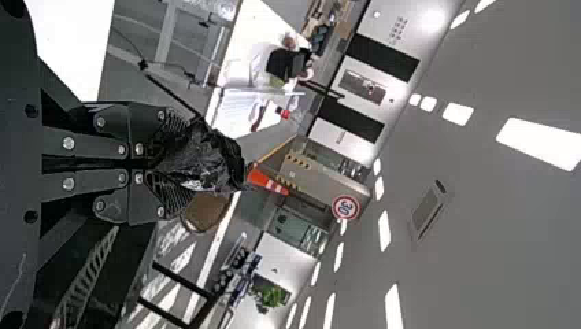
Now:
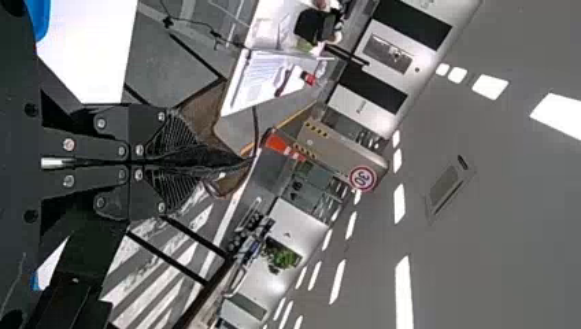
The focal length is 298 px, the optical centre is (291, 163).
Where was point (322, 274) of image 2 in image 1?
[313, 311]
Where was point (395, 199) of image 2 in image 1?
[380, 226]
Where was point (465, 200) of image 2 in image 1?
[446, 224]
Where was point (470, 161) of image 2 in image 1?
[447, 184]
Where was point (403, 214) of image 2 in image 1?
[389, 241]
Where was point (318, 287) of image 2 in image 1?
[309, 324]
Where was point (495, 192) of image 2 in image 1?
[473, 214]
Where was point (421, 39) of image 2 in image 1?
[392, 72]
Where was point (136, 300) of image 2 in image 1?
out of view
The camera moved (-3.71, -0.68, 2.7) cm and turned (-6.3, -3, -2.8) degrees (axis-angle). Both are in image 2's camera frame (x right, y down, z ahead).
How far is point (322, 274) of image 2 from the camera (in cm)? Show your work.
Same point in image 1: (313, 311)
Lens distortion: small
Without the rotation = (313, 311) rotated by (6.3, 3, 2.8) degrees = (321, 274)
Parallax in x = 321 − 322 = -1 px, too small to triangulate
Depth by eye ≈ 750.5 cm
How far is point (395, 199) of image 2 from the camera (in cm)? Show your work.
Same point in image 1: (380, 226)
Lens distortion: small
Without the rotation = (380, 226) rotated by (6.3, 3, 2.8) degrees = (393, 198)
Parallax in x = 393 − 395 = -2 px, too small to triangulate
Depth by eye ≈ 597.3 cm
